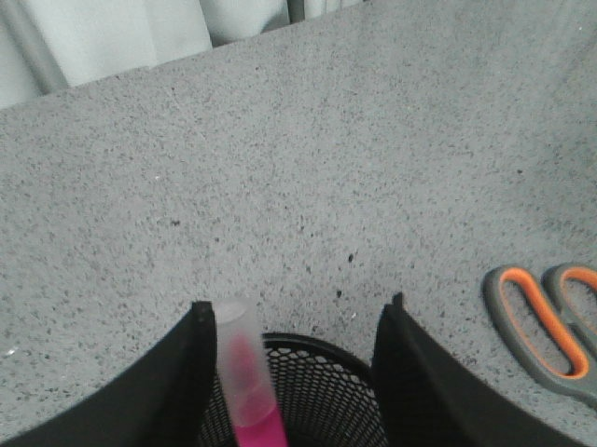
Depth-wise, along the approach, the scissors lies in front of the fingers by 11.4 cm.
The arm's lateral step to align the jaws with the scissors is 14.9 cm right.
